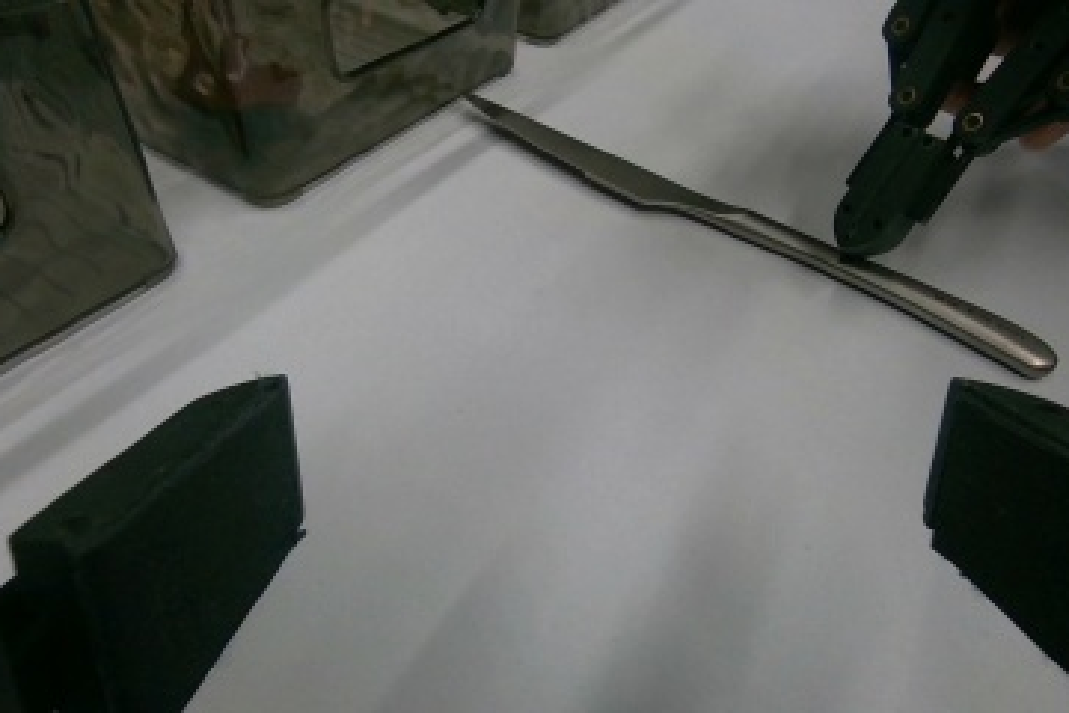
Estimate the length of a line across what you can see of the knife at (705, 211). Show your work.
True size ≈ 22.0 cm
Endpoints: (485, 115), (1056, 365)
Apparent size = sqrt((1056 - 485)^2 + (365 - 115)^2) = 623 px
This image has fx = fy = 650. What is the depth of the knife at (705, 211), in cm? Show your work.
Distance from the camera = focal length * true size / apparent size = 650 * 22.0 / 623 = 23.0 cm
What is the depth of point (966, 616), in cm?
14.2
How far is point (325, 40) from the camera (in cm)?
19.6
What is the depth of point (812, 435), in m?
0.173
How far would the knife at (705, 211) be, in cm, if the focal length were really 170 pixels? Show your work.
Distance from the camera = focal length * true size / apparent size = 170 * 22.0 / 623 = 6.0 cm
